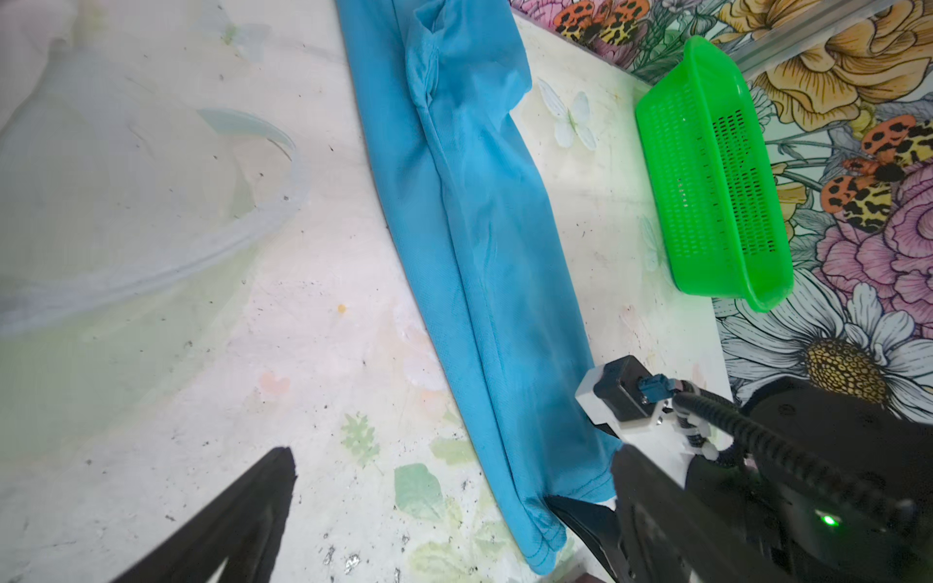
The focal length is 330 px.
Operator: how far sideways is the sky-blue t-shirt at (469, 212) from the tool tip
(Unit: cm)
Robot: Right 1.6 centimetres
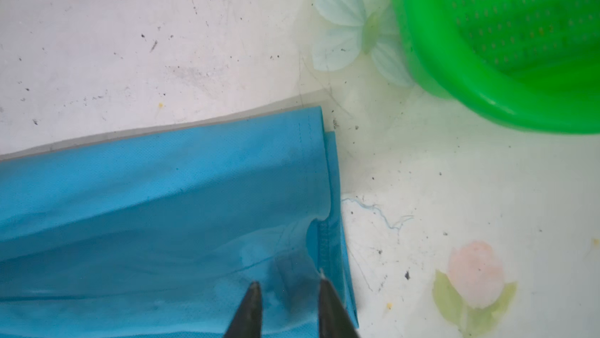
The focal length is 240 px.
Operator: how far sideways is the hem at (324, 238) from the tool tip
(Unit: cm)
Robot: Right 2.9 centimetres
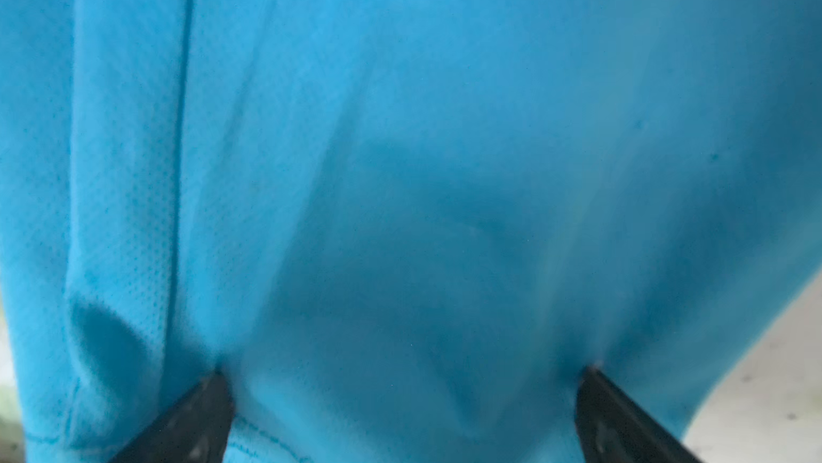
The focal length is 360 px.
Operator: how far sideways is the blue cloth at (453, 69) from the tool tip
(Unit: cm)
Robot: Right 1.1 centimetres
